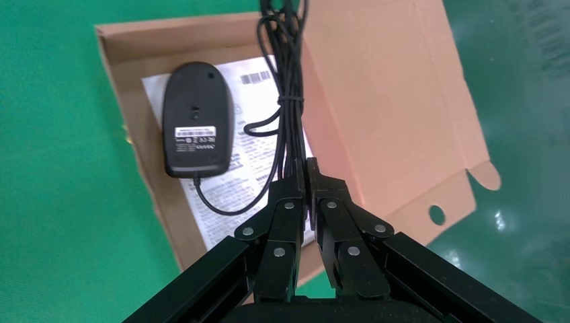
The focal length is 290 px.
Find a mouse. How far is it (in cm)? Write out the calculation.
Pixel: (197, 121)
Edges: (198, 62), (198, 177)
Apparent size = 177 - 62 = 115 px
Real size ≈ 10.7 cm
Distance = focal length · real size / apparent size = 290 · 10.7 / 115 = 27.0 cm
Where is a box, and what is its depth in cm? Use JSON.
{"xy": [134, 33], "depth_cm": 22.5}
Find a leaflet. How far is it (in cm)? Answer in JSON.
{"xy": [258, 74], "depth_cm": 32.6}
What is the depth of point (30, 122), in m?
0.224
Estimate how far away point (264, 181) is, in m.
0.310
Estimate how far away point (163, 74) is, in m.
0.273
